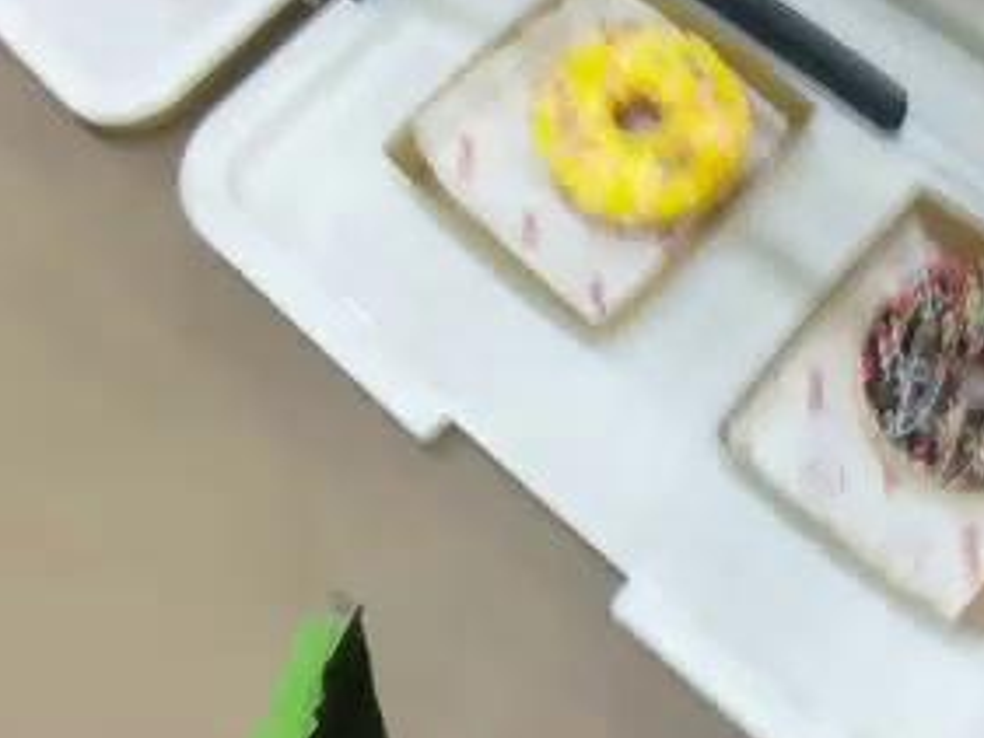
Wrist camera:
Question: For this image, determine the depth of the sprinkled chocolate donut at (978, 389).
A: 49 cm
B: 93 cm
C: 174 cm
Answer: A

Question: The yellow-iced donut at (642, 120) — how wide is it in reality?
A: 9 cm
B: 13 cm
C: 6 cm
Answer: A

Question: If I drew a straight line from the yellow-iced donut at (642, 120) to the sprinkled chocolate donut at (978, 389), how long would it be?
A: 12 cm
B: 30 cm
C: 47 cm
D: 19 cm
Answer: D

